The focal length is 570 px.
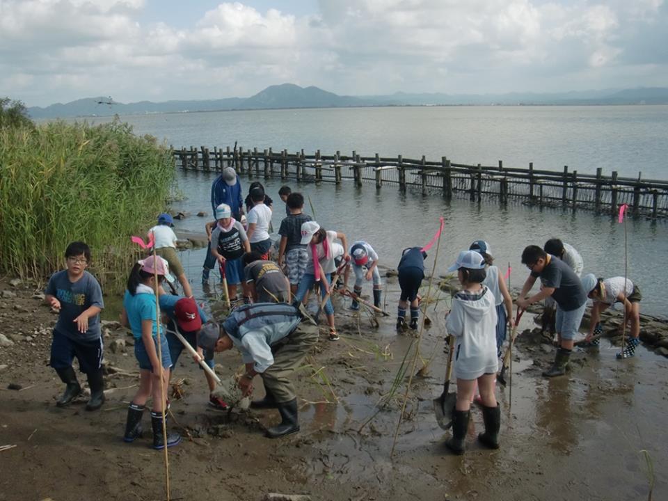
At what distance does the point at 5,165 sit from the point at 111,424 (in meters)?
5.88

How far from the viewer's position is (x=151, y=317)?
410cm

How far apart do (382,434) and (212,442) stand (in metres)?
1.42

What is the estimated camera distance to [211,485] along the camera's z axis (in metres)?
4.02

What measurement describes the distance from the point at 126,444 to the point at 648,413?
187 inches

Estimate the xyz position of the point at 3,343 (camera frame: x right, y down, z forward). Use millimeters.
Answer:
(-3613, 1017, 6277)

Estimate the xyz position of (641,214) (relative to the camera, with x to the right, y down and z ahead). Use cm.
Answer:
(1039, -121, 1941)

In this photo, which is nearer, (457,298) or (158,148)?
(457,298)

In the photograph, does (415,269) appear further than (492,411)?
Yes

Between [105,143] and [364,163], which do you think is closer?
[105,143]

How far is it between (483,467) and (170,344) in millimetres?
2650

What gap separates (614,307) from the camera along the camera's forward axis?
9.67 meters

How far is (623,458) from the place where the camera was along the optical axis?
15.2 feet

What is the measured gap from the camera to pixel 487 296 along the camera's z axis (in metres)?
4.32

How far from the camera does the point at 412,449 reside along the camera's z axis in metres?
4.66

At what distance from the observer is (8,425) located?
15.3 feet

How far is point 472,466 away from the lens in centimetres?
443

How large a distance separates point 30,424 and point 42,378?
1.01 metres

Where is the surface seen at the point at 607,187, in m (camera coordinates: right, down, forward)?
(10.60, -2.44, 22.27)

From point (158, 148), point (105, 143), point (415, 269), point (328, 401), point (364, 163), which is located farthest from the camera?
point (364, 163)

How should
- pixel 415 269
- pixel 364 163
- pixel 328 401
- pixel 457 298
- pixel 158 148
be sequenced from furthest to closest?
pixel 364 163
pixel 158 148
pixel 415 269
pixel 328 401
pixel 457 298

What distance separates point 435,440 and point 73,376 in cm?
322

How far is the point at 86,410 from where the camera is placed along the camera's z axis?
198 inches
